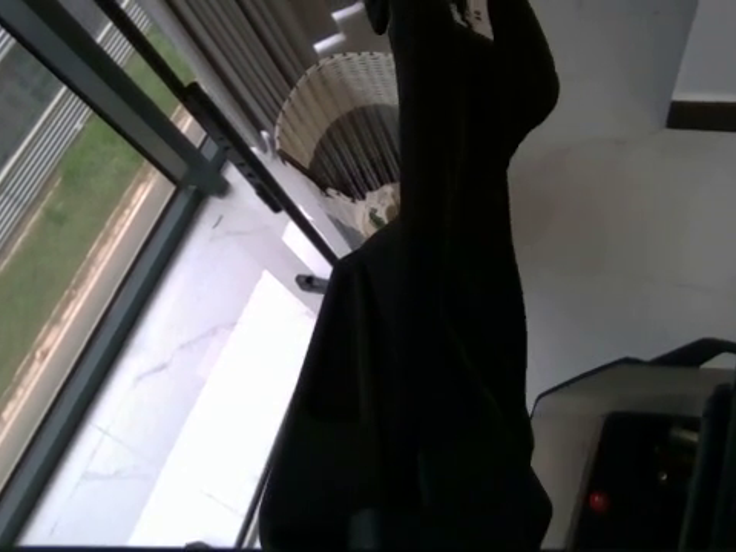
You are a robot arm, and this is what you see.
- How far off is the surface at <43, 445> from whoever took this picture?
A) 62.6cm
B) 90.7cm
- B) 90.7cm
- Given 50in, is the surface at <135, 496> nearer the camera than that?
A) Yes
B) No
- A) Yes
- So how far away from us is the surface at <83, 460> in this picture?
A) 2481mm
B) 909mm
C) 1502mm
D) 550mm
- B) 909mm
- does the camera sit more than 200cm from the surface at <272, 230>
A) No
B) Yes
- A) No
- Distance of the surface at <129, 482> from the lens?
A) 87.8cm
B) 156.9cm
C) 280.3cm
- A) 87.8cm
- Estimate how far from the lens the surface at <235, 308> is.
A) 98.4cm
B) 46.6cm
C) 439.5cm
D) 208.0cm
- A) 98.4cm
